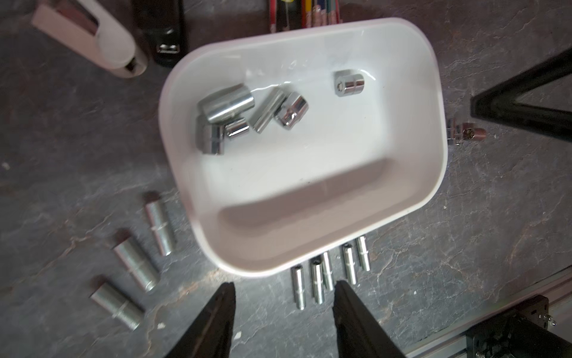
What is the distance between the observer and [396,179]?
0.795ft

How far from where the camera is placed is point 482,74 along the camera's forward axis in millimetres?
296

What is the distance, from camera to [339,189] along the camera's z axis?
24.1cm

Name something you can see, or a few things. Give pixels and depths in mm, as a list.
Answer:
- clustered sockets (226, 103): 184 mm
- single socket (348, 83): 222 mm

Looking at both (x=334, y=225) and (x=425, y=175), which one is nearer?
(x=334, y=225)

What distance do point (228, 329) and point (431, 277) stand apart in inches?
13.30

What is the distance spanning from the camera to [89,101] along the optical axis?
0.17 m

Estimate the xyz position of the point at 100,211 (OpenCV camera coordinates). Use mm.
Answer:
(-165, 29, 181)

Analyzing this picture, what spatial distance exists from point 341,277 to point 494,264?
299 mm

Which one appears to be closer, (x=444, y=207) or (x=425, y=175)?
(x=425, y=175)

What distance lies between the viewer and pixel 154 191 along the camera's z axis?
0.19m

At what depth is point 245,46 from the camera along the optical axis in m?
0.14

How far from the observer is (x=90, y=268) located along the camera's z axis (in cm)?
18.2

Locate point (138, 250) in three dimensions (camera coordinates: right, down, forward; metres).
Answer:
(-0.134, 0.063, 0.185)

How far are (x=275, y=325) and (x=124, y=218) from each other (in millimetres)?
195

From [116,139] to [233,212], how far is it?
4.79 inches

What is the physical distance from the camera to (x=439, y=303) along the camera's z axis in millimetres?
312

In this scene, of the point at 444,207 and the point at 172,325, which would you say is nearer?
the point at 172,325
